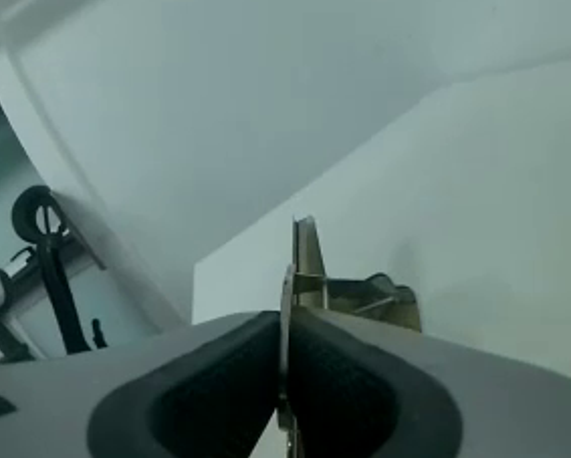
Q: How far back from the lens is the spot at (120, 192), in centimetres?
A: 101.1 cm
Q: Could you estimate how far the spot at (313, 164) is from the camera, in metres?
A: 1.160 m
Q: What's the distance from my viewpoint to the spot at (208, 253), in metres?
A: 1.143 m
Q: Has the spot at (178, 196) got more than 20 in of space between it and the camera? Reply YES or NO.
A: YES
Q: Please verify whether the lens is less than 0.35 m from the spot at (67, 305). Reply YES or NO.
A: NO
